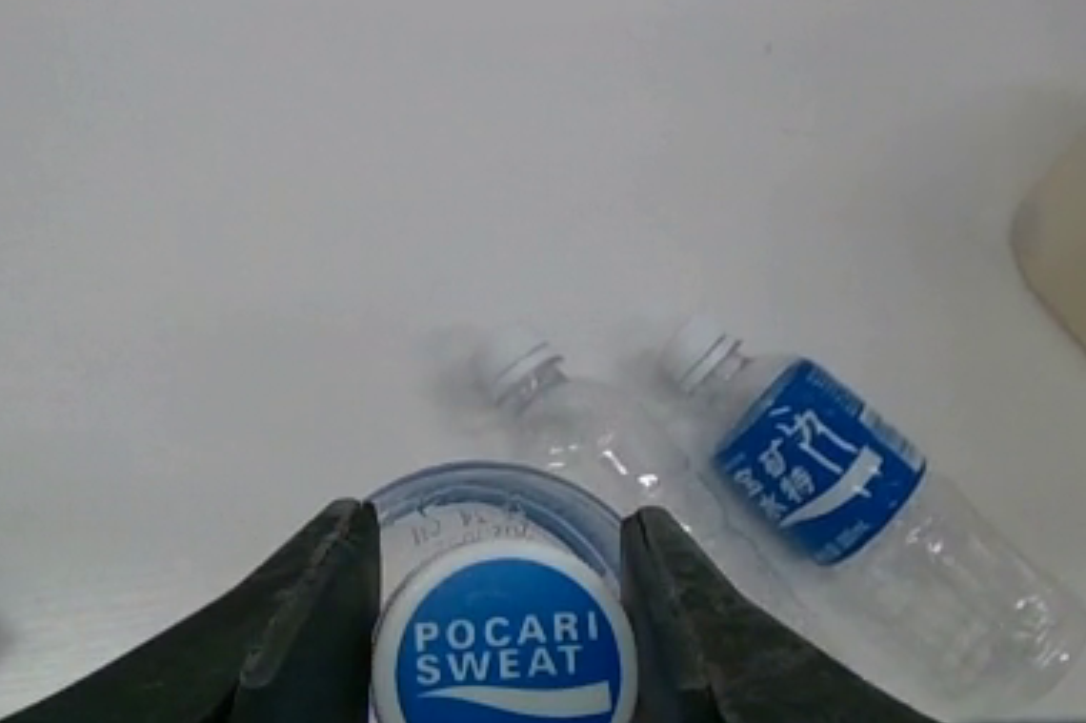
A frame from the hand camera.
Across, is the bottle at (807, 455) bigger than 43 mm? Yes or no?
=> Yes.
How long is the bottle at (807, 455), measured along its longest visible side? I need it in mm.
=> 205 mm.
nearer the camera? the bottle at (807, 455) or the blue cap
=> The blue cap.
